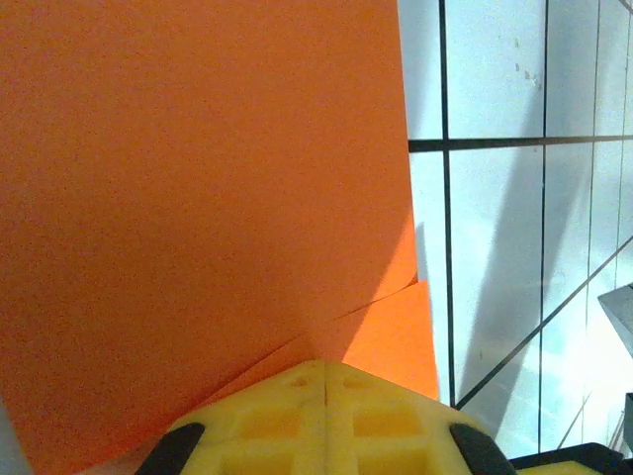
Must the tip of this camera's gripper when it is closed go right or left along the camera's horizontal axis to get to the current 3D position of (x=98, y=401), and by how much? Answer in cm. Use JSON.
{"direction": "left", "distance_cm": 3.6}

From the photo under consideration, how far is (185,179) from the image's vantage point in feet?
0.226

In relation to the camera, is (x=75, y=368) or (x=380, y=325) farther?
(x=380, y=325)

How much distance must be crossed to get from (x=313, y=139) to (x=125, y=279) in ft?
0.161

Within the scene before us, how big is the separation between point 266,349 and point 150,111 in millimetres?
51

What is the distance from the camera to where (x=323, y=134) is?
0.091 meters

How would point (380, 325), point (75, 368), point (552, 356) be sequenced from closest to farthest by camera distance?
point (75, 368), point (380, 325), point (552, 356)

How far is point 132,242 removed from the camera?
0.064 meters

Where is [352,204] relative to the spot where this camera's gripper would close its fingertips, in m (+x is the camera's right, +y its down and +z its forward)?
(0.008, -0.043, 0.005)

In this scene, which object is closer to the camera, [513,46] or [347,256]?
[347,256]

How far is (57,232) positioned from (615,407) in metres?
0.517

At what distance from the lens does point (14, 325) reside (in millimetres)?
55

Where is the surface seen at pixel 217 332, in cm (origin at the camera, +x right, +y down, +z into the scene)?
(-1.9, 1.8, 7.5)

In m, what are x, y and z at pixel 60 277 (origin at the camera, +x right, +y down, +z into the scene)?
(-0.038, 0.006, 0.058)

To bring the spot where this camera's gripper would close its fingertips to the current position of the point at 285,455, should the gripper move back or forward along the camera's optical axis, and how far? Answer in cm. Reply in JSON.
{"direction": "back", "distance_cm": 3.5}

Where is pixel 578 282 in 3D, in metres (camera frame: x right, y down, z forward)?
(0.178, 0.029, 0.262)

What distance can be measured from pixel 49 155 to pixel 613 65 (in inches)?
14.48

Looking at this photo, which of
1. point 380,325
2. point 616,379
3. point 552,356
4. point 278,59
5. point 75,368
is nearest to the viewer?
point 75,368

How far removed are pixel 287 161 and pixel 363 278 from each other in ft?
0.125

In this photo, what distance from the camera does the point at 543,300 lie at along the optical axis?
215 millimetres

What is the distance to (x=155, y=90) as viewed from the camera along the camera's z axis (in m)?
0.065

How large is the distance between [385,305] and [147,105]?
0.078 metres

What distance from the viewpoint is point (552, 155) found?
0.683 ft

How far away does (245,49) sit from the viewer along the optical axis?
7.6cm

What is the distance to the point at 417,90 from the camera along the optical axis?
118mm

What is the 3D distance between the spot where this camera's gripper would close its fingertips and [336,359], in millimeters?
8
